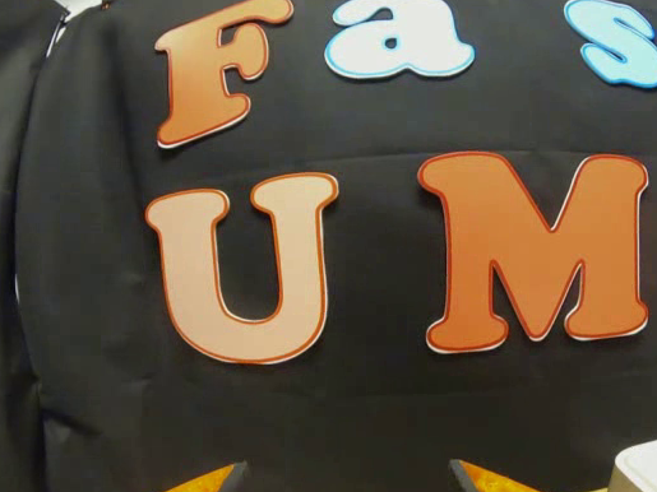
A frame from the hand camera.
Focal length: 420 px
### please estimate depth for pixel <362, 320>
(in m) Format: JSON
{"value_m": 0.55}

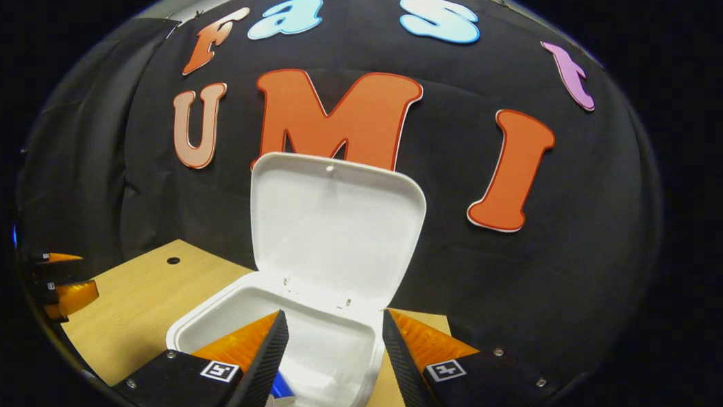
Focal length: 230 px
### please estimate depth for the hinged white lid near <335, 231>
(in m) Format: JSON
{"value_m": 0.21}

